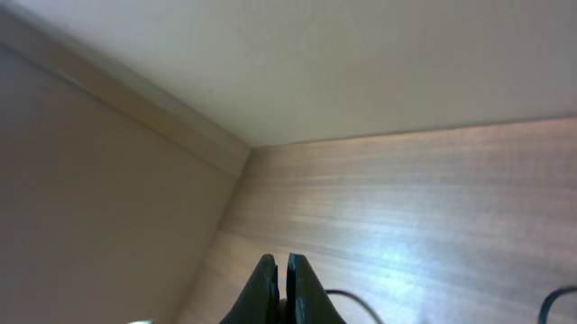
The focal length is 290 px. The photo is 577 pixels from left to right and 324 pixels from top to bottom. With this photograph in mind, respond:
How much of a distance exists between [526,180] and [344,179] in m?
0.293

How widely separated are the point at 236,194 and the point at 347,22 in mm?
638

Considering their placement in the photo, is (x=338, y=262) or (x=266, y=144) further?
(x=266, y=144)

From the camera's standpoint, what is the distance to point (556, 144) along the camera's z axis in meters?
0.355

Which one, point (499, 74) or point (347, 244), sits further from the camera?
point (347, 244)

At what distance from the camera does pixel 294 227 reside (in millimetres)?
631

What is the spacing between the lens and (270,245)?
0.662m

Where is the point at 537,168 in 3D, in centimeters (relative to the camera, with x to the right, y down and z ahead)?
(31.2, 0.9, 35.7)

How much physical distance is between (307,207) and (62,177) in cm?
56.7

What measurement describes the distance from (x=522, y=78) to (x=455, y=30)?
107mm

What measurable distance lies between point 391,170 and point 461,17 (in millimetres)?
276

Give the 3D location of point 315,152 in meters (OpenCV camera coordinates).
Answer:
(0.071, -0.021, 0.702)

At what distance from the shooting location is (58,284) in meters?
0.656

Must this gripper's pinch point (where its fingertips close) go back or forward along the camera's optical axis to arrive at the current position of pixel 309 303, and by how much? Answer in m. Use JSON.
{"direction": "back", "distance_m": 0.033}

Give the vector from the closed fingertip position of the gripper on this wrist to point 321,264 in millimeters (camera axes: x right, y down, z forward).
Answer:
(65, 153, 437)

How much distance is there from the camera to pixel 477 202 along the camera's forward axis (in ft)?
1.278

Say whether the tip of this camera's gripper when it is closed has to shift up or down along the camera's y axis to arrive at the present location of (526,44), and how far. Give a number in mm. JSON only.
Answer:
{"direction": "up", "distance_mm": 154}

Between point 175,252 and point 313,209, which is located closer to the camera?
point 313,209

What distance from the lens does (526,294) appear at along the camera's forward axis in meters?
0.311

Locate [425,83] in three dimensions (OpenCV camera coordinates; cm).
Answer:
(19.3, -10.8, 40.2)

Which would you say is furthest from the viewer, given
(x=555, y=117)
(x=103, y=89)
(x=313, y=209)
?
(x=103, y=89)

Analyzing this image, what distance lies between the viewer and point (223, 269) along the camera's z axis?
0.752m

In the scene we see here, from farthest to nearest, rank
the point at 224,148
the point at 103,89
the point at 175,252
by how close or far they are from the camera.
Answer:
the point at 224,148 → the point at 175,252 → the point at 103,89

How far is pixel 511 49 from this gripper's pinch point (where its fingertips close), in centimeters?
35.5

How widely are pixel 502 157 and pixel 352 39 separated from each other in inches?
10.17

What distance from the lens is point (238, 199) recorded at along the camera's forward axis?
866 millimetres

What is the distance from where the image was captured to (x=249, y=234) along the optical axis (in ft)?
2.431
